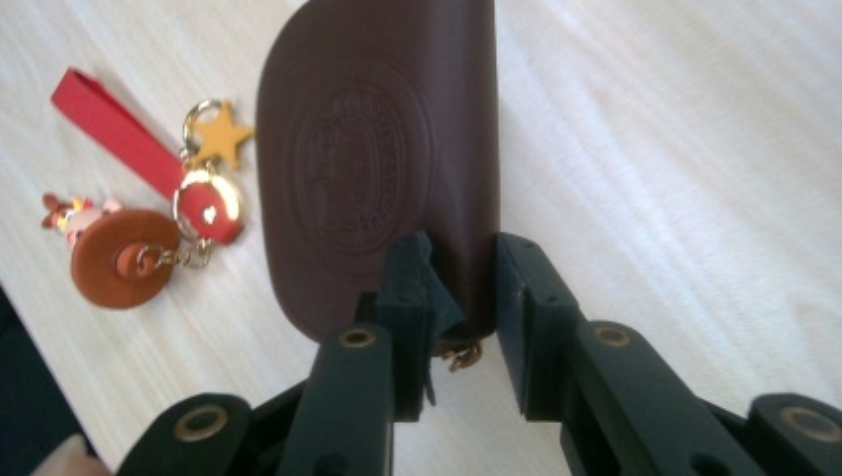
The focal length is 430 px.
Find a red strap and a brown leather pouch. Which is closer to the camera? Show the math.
Red strap: pixel (82, 100), depth ≈ 18.3 cm
Brown leather pouch: pixel (378, 169), depth ≈ 10.9 cm
Depths: 10.9 < 18.3
Closer to the camera: brown leather pouch
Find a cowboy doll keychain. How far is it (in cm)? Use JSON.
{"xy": [124, 240], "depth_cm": 16.0}
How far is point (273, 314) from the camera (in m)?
0.171
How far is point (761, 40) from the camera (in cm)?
13.8
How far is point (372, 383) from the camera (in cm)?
5.9
